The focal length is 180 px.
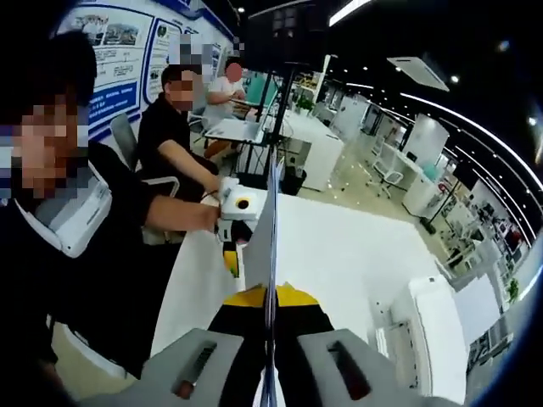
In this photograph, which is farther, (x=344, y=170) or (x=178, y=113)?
(x=344, y=170)

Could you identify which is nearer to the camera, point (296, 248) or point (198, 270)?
point (198, 270)

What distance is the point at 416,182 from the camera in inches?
101.32

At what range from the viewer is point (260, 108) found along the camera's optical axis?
1480mm

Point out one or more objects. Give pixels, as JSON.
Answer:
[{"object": "printer", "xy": [428, 335]}]

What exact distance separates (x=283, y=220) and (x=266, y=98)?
1.320 m

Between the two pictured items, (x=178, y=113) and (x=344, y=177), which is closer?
(x=178, y=113)

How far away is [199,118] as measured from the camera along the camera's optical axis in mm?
1770

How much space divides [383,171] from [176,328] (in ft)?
11.594

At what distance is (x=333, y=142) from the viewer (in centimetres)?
191.2

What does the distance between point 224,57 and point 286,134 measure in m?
3.363

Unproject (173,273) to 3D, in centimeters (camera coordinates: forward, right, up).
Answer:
(37.3, -24.1, -16.8)

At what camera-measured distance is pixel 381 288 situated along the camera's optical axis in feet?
1.546

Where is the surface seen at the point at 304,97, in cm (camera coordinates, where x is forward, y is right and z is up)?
(278.9, 60.8, 197.3)

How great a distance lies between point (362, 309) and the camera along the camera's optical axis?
15.90 inches

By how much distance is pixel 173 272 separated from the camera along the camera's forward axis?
0.376m

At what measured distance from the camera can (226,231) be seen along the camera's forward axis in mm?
346

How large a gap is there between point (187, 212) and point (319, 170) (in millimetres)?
1966
